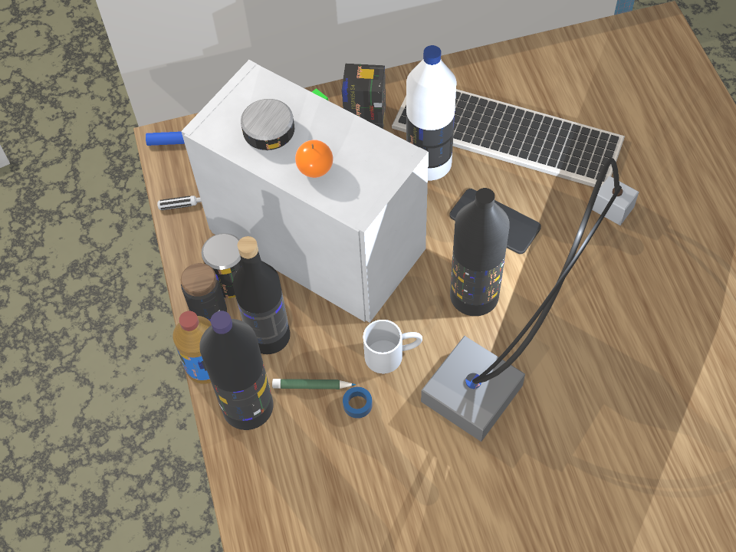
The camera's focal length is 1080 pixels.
[INFO] viewer distance to pixel column 319, row 90: 2.15 m
[INFO] depth at the bottle at column 261, row 298: 1.73 m
[INFO] 3D distance between the mug at column 386, row 345 and the marker at column 310, row 384: 0.15 m
[INFO] dist pixel column 378, row 83 to the bottle at column 261, row 298: 0.54 m
[INFO] viewer distance to the keyboard at column 529, row 138: 2.10 m
[INFO] direct distance pixel column 474, row 140–the keyboard at column 529, row 138: 0.11 m
